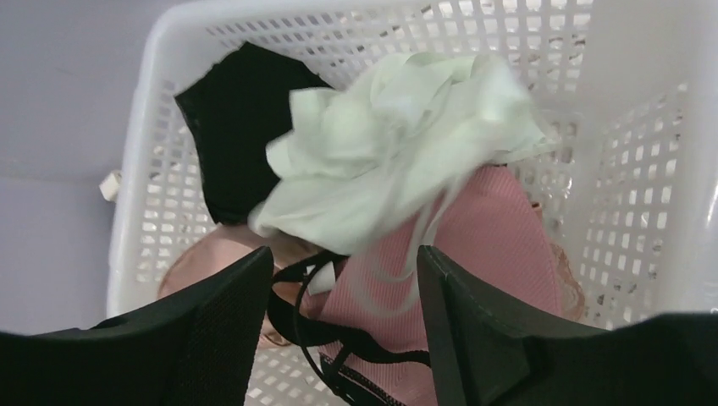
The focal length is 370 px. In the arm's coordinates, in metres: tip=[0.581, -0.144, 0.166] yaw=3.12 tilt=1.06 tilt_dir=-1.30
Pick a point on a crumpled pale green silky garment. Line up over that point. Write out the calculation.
Crumpled pale green silky garment: at (381, 152)
Spot straight below the gripper: (401, 251)
Offset right in the picture ≈ -0.004 m
Offset up in the picture ≈ 0.054 m
Picture right, in the arm's axes = (cos(yaw), sin(yaw)) = (cos(3.12), sin(3.12)) = (-1.000, 0.022)
Picture up, in the arm's axes = (-sin(yaw), cos(yaw)) = (-0.022, -1.000)
Move = offset right * picture right + offset up * picture up = -0.004 * (-1.000, 0.022) + 0.054 * (-0.022, -1.000) = (0.003, -0.054) m
New position = tip + move = (0.581, -0.144) + (0.003, -0.054) = (0.584, -0.198) m
Distance to move = sqrt(0.003^2 + (-0.054)^2) = 0.054 m
Already lined up (within 0.02 m)? 0.054 >= 0.02, so no
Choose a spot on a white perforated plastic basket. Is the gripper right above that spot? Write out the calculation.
White perforated plastic basket: at (140, 169)
Spot straight below the gripper: (401, 251)
Offset right in the picture ≈ -0.206 m
Offset up in the picture ≈ 0.064 m
Picture right, in the arm's axes = (cos(yaw), sin(yaw)) = (cos(3.12), sin(3.12)) = (-1.000, 0.022)
Picture up, in the arm's axes = (-sin(yaw), cos(yaw)) = (-0.022, -1.000)
Move = offset right * picture right + offset up * picture up = -0.206 * (-1.000, 0.022) + 0.064 * (-0.022, -1.000) = (0.205, -0.069) m
New position = tip + move = (0.581, -0.144) + (0.205, -0.069) = (0.786, -0.213) m
Distance to move = sqrt(0.205^2 + (-0.069)^2) = 0.216 m
Lined up (within 0.02 m)? 0.216 >= 0.02, so no
